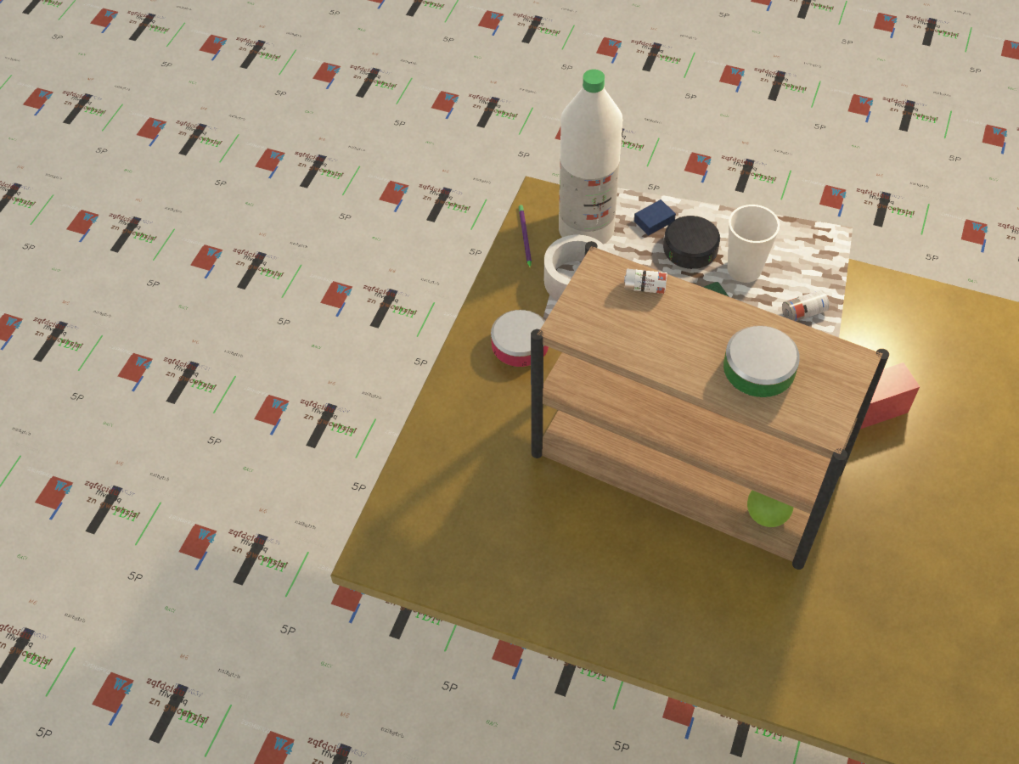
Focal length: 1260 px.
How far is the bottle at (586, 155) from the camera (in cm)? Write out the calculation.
Actual size: about 8.5 cm
Edges: (560, 154), (619, 158)
Size in the image = sqrt((619 - 560)^2 + (158 - 154)^2) = 59 px
Depth = focal length * actual size / size in the image = 1260 * 8.5 / 59 = 181.5 cm
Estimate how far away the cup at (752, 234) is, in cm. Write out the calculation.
Actual size: about 11.5 cm
Edges: (751, 281), (754, 205)
Size in the image = sqrt((754 - 751)^2 + (281 - 205)^2) = 76 px
Depth = focal length * actual size / size in the image = 1260 * 11.5 / 76 = 190.7 cm
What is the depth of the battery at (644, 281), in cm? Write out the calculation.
Actual size: about 5.1 cm
Edges: (624, 279), (665, 283)
Size in the image = sqrt((665 - 624)^2 + (283 - 279)^2) = 41 px
Depth = focal length * actual size / size in the image = 1260 * 5.1 / 41 = 156.7 cm
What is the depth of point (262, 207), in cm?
326.9
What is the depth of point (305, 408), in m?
2.913
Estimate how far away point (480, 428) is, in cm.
178.5
